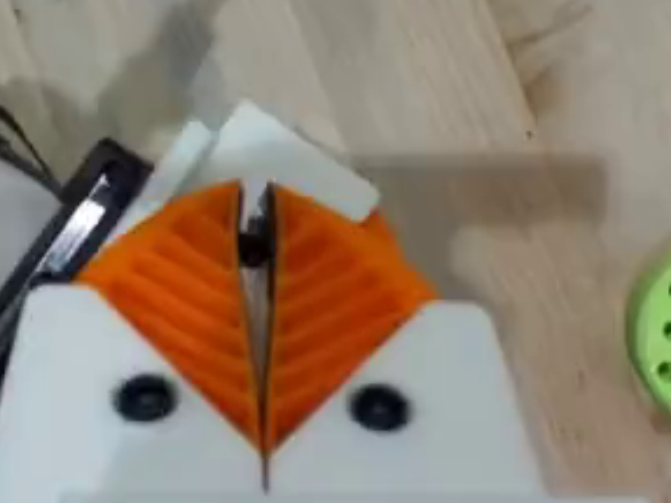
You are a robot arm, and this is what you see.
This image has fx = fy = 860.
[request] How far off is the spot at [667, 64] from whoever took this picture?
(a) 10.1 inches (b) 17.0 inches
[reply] b
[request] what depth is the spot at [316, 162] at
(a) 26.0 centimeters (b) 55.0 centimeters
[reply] a
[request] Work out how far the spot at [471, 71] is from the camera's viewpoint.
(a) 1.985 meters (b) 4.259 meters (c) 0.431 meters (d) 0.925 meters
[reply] c
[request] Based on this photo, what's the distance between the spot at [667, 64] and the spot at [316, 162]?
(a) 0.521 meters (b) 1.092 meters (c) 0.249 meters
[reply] c
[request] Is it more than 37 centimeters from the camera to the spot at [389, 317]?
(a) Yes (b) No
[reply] b
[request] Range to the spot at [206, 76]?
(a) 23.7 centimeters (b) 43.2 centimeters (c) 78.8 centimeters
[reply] b
